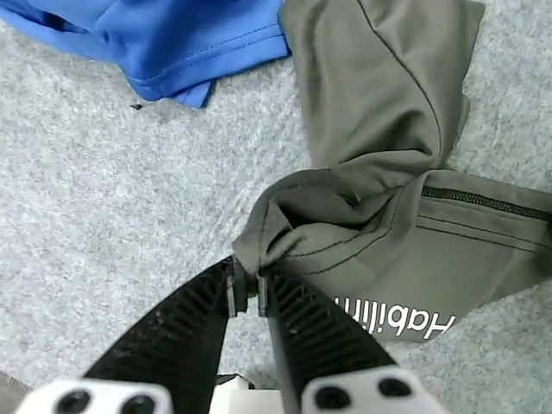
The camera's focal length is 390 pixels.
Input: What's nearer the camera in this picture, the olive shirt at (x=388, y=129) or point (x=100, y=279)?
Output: olive shirt at (x=388, y=129)
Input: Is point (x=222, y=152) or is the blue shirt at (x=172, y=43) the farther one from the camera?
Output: point (x=222, y=152)
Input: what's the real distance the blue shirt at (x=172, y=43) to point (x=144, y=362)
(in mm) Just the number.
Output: 187
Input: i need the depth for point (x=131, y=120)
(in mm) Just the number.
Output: 255
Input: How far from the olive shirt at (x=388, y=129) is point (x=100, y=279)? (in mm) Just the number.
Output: 215
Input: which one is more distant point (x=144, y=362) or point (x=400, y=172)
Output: point (x=400, y=172)
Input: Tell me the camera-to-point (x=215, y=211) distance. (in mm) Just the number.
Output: 265
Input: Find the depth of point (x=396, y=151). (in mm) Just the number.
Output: 229
